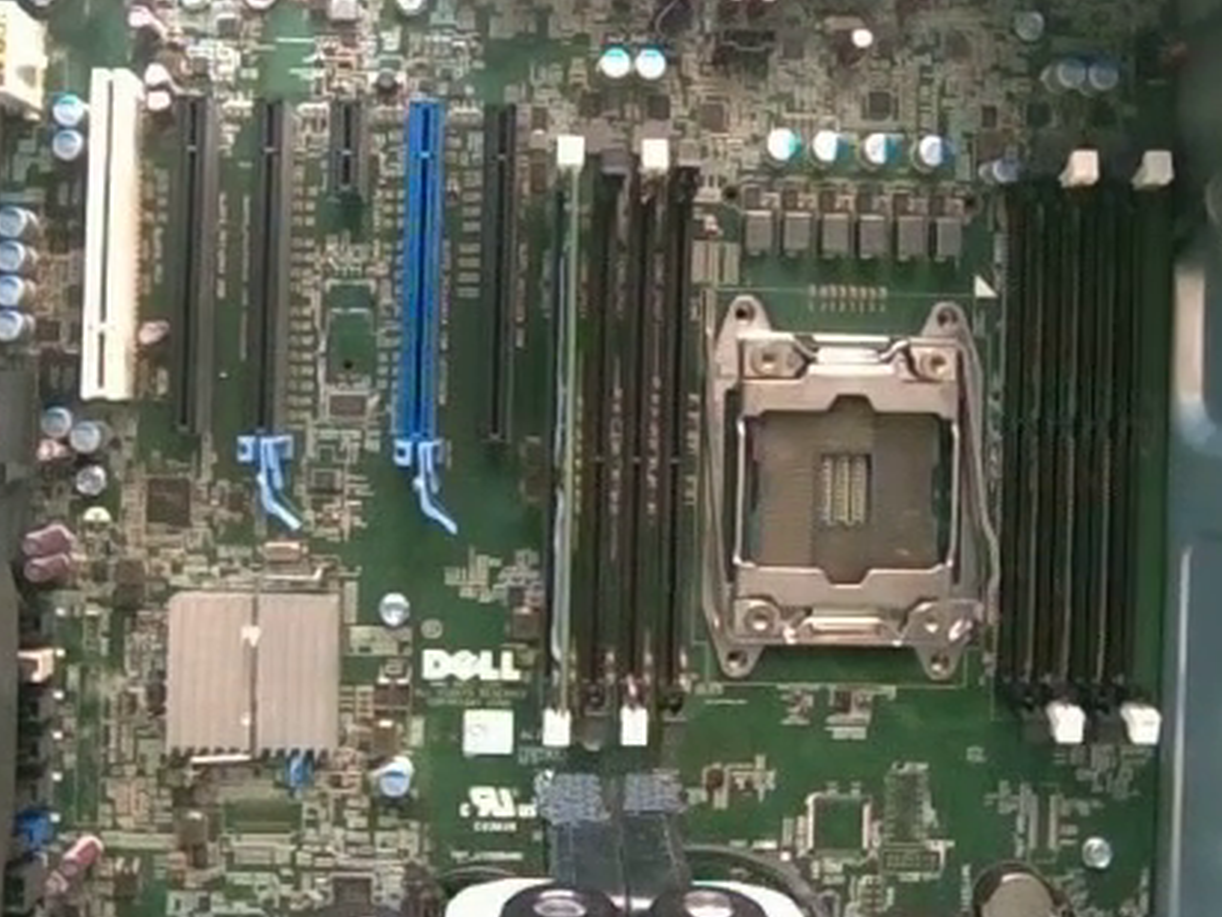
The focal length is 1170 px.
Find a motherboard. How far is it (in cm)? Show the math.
Location: (487, 529)
Edge pixels: (43, 434), (1161, 434)
Apparent size = 1161 - 43 = 1118 px
Real size ≈ 30.7 cm
Depth = focal length × real size / apparent size = 1170 × 30.7 / 1118 = 32.1 cm
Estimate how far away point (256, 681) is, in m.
0.31
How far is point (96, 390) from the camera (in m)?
0.30
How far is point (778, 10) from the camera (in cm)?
32.3
